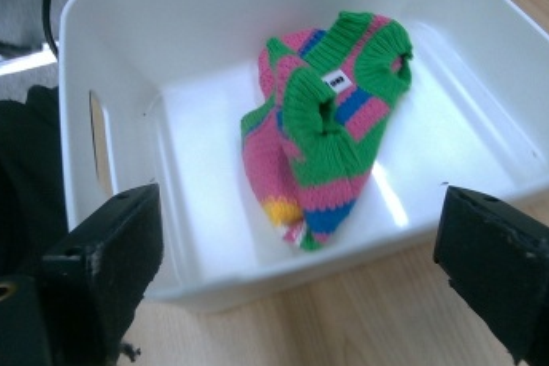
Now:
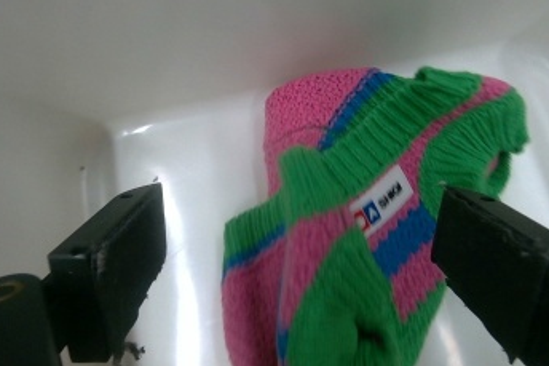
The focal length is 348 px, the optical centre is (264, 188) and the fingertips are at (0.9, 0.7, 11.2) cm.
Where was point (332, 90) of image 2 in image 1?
[295, 40]
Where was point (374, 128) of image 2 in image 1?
[321, 51]
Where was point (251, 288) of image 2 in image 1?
[258, 142]
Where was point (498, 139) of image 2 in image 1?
[394, 48]
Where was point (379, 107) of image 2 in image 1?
[322, 40]
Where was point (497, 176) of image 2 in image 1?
[403, 74]
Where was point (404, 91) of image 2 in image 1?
[333, 26]
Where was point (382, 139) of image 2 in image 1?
[327, 56]
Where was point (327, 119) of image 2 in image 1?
[294, 53]
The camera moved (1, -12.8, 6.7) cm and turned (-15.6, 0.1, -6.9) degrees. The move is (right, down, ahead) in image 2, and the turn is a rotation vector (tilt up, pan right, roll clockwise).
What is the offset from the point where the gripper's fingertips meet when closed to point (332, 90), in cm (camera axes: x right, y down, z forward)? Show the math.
Match in image 1: (295, 40)
Lens distortion: small
Corrected for the turn = (295, 40) rotated by (15.6, -0.1, 6.9) degrees = (327, -84)
Shift in y = -84 - 90 = -174 px
Pixels from centre = -84 - 188 = -272 px
Depth = (focal length · move down - pixels from centre · move ahead) / shift = (348 · (-12.8) - (-272) · 6.7) / (-174) = (-4454.4 - (-1822.4)) / (-174) = -2632 / (-174) = 15.1 cm
Right of the camera = (x - centre x) · depth / focal length = (332 - 264) · 15.1 / 348 = 3.0 cm
Down from the camera = (y - centre y) · depth / focal length = (90 - 188) · 15.1 / 348 = -4.3 cm
From the fingertips = (right, down, depth) - fingertips = (3.0, -4.3, 15.1) - (0.9, 0.7, 11.2) = (2.1, -5.0, 3.9) cm
Between the fingers? no
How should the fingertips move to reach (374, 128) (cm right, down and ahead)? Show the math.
Match in image 1: (321, 51)
Lens distortion: small
Corrected for the turn = (321, 51) rotated by (15.6, -0.1, 6.9) degrees = (355, -65)
Shift in y = -65 - 128 = -193 px
Pixels from centre = -65 - 188 = -253 px
Depth = (focal length · move down - pixels from centre · move ahead) / shift = (348 · (-12.8) - (-253) · 6.7) / (-193) = (-4454.4 - (-1695.1)) / (-193) = -2759.3 / (-193) = 14.3 cm
Right of the camera = (x - centre x) · depth / focal length = (374 - 264) · 14.3 / 348 = 4.5 cm
Down from the camera = (y - centre y) · depth / focal length = (128 - 188) · 14.3 / 348 = -2.5 cm
From the fingertips = (right, down, depth) - fingertips = (4.5, -2.5, 14.3) - (0.9, 0.7, 11.2) = (3.6, -3.2, 3.1) cm
Between the fingers? no
